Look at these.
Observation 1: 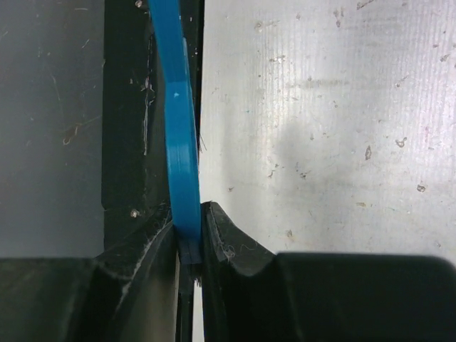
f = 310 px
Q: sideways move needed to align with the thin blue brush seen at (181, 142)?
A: 0.2 cm to the left
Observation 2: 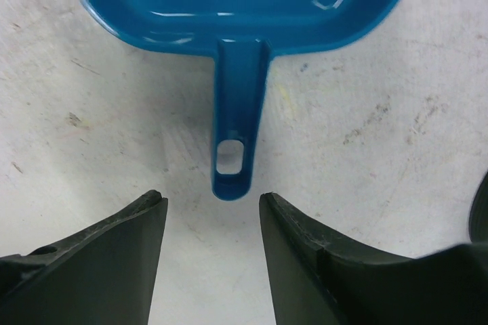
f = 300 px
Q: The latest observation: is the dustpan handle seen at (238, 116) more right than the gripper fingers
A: Yep
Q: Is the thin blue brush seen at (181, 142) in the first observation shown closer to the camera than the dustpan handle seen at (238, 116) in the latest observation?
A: Yep
